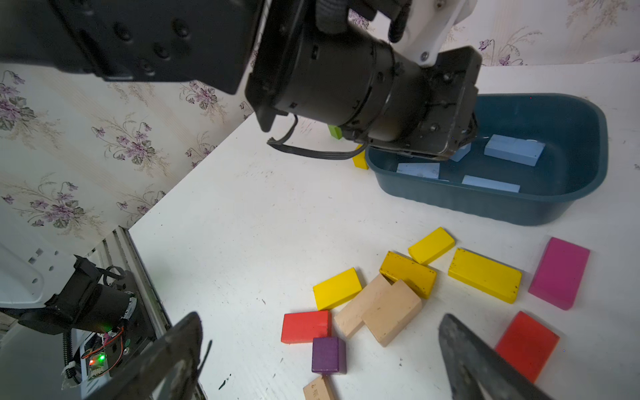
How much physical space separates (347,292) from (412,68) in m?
0.231

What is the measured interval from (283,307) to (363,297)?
0.115m

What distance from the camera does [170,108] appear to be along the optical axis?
633mm

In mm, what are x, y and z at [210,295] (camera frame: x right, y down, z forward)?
(-182, 149, 367)

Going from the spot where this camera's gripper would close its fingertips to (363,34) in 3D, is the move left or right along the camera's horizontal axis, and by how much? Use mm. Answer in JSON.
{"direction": "right", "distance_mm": 22}

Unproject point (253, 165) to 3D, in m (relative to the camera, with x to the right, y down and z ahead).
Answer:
(-0.168, -0.076, 0.554)

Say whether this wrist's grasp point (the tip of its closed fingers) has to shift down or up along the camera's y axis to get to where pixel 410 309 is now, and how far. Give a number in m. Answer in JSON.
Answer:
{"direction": "down", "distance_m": 0.055}

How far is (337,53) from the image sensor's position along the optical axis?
4.50 inches

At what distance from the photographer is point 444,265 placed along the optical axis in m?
0.271

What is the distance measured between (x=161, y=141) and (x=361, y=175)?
0.591m

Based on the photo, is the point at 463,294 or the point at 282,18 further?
the point at 463,294

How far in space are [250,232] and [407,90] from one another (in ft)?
1.169

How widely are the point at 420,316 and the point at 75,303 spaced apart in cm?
47.1

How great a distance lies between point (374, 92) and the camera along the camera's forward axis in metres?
0.135

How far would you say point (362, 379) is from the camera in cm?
23.5

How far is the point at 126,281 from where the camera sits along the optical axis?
44.5 cm

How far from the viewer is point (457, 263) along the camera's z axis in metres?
0.254

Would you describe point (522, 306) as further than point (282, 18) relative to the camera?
Yes

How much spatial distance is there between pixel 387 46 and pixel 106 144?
718 mm

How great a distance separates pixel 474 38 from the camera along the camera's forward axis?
48.2 centimetres

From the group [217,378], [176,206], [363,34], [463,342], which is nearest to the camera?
[463,342]

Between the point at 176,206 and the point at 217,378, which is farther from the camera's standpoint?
the point at 176,206

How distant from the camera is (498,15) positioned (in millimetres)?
436

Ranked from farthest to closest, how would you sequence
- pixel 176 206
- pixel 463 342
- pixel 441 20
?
1. pixel 176 206
2. pixel 441 20
3. pixel 463 342

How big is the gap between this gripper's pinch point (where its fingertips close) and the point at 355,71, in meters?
0.120

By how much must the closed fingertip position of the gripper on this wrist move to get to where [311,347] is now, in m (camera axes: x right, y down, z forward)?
(-0.014, 0.116, 0.175)

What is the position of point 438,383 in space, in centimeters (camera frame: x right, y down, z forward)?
(11.0, 16.3, 21.2)
